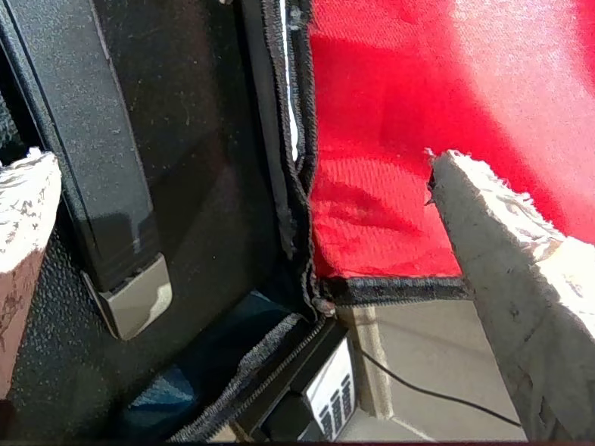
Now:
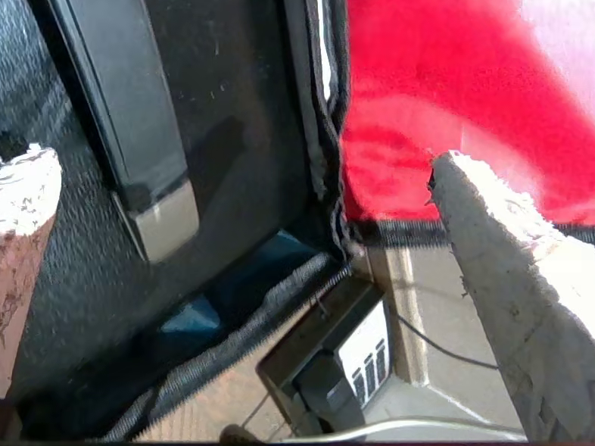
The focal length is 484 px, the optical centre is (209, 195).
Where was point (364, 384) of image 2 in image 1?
[331, 421]
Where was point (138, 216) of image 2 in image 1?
[109, 296]
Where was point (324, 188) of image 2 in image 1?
[293, 248]
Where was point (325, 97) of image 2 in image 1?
[293, 159]
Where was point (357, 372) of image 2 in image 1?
[325, 411]
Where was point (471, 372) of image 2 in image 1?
[435, 404]
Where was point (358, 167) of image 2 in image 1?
[326, 226]
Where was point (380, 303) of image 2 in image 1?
[344, 340]
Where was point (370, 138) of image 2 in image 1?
[337, 198]
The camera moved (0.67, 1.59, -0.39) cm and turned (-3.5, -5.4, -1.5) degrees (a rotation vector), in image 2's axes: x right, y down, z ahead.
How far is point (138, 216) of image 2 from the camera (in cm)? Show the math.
In image 1: (109, 296)
Lens distortion: small
Without the rotation = (109, 296) rotated by (3.5, 5.4, 1.5) degrees = (154, 262)
Parallax in y = 262 - 216 = 46 px
Pixels from centre = 262 - 195 = 67 px
Depth = (focal length * move down - pixels from centre * move ahead) / parallax = (484 * 1.59 - 67 * (-0.39)) / 46 = (769.56 - (-26.13)) / 46 = 795.69 / 46 = 17.3 cm
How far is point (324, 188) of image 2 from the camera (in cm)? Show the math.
In image 1: (293, 248)
Lens distortion: small
Without the rotation = (293, 248) rotated by (3.5, 5.4, 1.5) degrees = (339, 222)
Parallax in y = 222 - 188 = 34 px
Pixels from centre = 222 - 195 = 27 px
Depth = (focal length * move down - pixels from centre * move ahead) / parallax = (484 * 1.59 - 27 * (-0.39)) / 34 = (769.56 - (-10.53)) / 34 = 780.09 / 34 = 22.9 cm
